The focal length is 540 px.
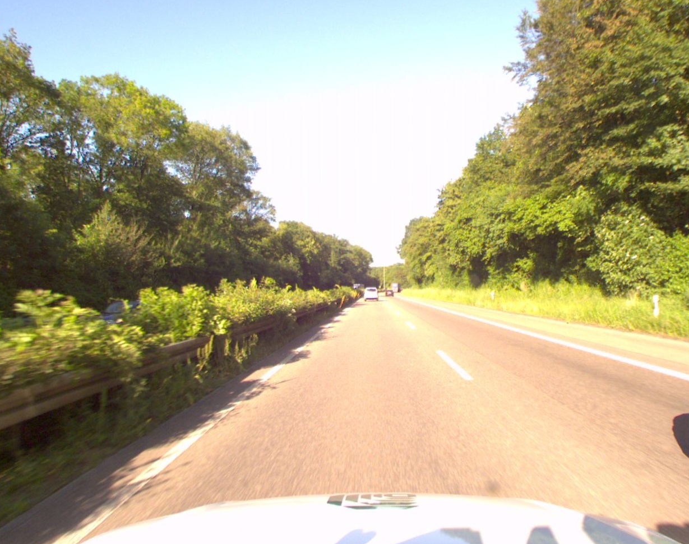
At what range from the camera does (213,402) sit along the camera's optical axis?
7363 millimetres

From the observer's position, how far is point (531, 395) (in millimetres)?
7236

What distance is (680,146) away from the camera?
19143mm

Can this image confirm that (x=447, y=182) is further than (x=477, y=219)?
Yes

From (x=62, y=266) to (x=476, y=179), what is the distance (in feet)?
137

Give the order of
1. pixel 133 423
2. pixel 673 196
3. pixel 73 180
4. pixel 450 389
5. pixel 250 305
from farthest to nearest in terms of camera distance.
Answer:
pixel 73 180, pixel 673 196, pixel 250 305, pixel 450 389, pixel 133 423

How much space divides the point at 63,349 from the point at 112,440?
102 cm

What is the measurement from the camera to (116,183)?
54938 millimetres

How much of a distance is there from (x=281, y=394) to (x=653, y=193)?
20.4 m

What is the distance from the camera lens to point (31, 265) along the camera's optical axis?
31.1m

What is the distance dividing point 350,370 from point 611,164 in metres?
16.7

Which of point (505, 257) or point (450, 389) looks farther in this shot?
point (505, 257)

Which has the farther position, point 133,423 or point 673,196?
point 673,196

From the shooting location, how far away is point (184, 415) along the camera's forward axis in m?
6.69

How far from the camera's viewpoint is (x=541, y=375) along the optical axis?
8.94 m

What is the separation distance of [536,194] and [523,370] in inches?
882

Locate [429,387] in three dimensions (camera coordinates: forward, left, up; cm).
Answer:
(812, -129, -173)

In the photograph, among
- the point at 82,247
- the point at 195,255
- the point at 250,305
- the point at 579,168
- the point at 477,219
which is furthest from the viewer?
the point at 195,255

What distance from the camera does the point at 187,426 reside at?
6132 mm

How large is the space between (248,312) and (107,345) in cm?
666

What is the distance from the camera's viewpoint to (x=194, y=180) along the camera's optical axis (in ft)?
250

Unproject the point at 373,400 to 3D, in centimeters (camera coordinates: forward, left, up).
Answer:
(727, -41, -172)

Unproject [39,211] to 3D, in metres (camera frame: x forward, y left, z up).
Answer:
(35.03, 19.06, 3.70)
